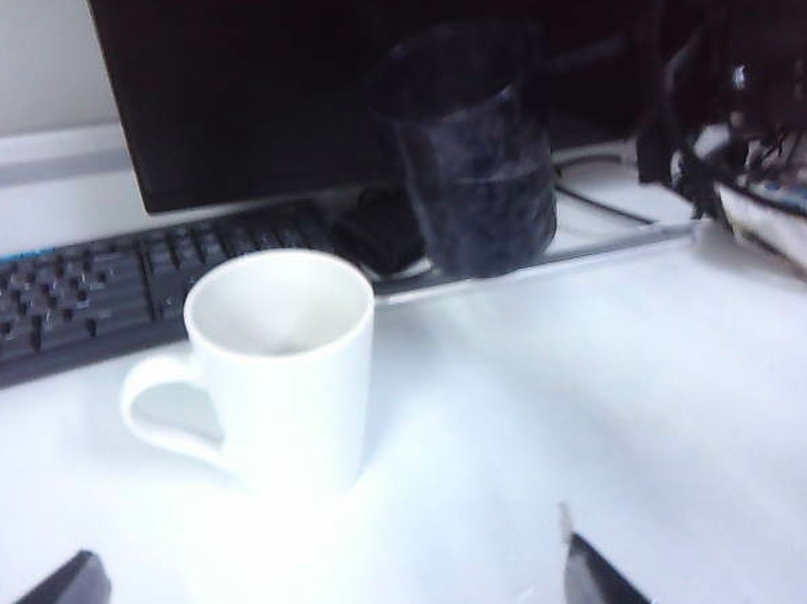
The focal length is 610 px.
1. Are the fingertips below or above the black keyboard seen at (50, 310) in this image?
In the image, the fingertips are below the black keyboard seen at (50, 310).
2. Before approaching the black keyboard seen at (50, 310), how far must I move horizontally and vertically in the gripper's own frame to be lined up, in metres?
You'd move 0.229 m left and 0.123 m down.
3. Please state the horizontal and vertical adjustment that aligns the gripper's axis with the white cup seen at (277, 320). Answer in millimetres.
The gripper should go 53 mm left and 81 mm down.
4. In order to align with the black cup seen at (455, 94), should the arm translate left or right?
Right, no doubt.
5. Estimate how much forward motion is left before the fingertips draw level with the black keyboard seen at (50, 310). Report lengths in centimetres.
30.9 cm more.
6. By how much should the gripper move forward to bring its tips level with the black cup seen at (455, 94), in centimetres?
About 21.4 cm, forward only.
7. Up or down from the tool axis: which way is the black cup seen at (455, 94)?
In the end effector's frame, pointing straight at the black cup seen at (455, 94) requires the gripper to move up.
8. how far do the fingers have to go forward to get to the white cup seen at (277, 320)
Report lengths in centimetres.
About 22.2 cm along the axis.
